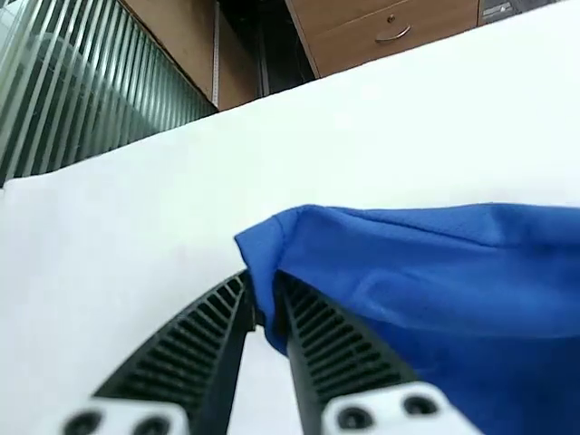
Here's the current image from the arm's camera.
Query: What's the distance to the surface at 147,319 from the camera position, in inches?
Result: 14.2
Query: Is it the case that the surface at 238,52 is closer to the camera than the surface at 575,141? Yes or no?
Result: No.
Query: Which is at a greater distance from the camera, the surface at 51,61 or the surface at 362,31?
Result: surface at 362,31
